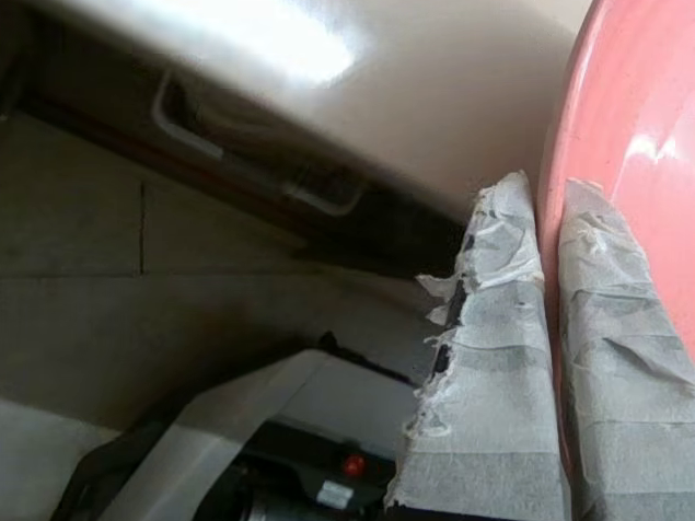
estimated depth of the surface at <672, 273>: 150 millimeters.
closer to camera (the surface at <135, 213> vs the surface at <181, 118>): The surface at <181, 118>.
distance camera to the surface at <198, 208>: 1096 millimeters.
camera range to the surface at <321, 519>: 949 millimeters.
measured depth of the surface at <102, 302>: 1068 millimeters.
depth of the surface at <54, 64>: 959 millimeters.
